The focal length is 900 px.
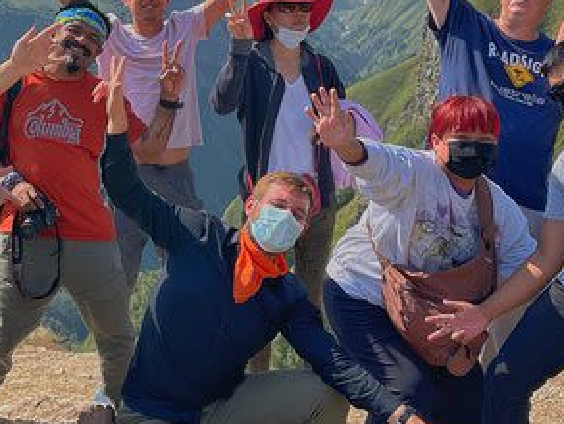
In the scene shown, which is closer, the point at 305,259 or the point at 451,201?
the point at 451,201

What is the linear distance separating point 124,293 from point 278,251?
1786 mm

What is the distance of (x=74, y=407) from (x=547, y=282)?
3.62 meters

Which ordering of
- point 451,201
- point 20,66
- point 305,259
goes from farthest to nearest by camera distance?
1. point 305,259
2. point 451,201
3. point 20,66

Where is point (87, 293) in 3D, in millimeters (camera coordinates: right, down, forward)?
(-1355, 576, 6218)

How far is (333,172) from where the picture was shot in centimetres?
701

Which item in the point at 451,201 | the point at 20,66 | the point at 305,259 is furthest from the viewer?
the point at 305,259

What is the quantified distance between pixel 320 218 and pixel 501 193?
4.85 ft

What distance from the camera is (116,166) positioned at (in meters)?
5.32

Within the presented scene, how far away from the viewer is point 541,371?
5820mm

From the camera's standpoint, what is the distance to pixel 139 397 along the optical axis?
552cm

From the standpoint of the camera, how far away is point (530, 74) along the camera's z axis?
679 centimetres

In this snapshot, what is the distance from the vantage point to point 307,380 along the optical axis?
5.56 metres

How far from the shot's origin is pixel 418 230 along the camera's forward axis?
19.3ft

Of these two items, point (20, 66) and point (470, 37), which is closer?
point (20, 66)

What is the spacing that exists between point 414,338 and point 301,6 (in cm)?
249

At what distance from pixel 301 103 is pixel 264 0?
807mm

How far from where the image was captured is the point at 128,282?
6.66m

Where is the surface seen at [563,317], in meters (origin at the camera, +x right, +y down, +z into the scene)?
(1.62, 0.60, 5.76)

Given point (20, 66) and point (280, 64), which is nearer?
point (20, 66)

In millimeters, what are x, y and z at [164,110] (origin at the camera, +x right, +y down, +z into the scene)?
(-858, -739, 6528)

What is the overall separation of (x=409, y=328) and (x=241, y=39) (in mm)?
2429

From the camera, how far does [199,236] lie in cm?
552
